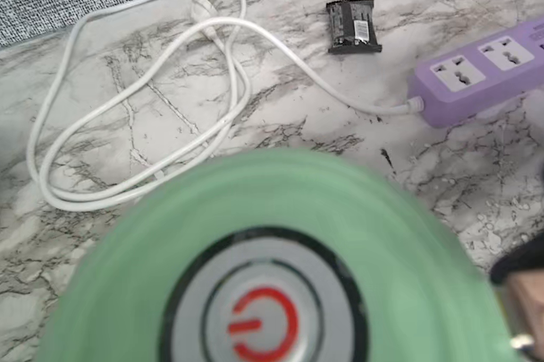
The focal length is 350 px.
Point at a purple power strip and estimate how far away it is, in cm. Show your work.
Pixel: (523, 57)
Endpoints: (489, 36), (513, 96)
Span in pixels = sqrt((513 - 489)**2 + (96 - 36)**2) = 65 px
Physical span ~ 5.4 cm
Depth = focal length * physical span / span in pixels = 350 * 5.4 / 65 = 29.1 cm
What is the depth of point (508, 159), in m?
0.281
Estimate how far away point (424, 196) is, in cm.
27.1
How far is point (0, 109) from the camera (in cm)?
38.3
